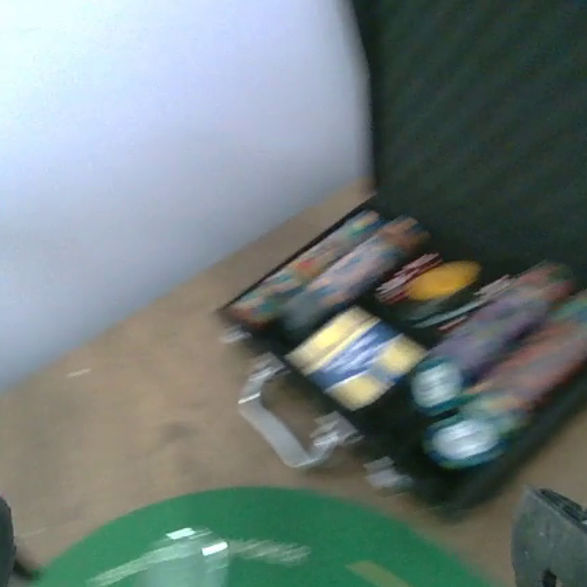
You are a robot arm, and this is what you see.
**What's the horizontal offset of the black case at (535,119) from the tool tip in this view? Use cm. A rough figure will do. Leave out the unit. Use signs: + is left.**
-19

**The black case — how far ahead of the fingertips along the approach axis? Use cm. A rough figure will do. Leave out the unit.**
34

**Say whether I should move up or down, in my camera's view, to point at the black case.**
up

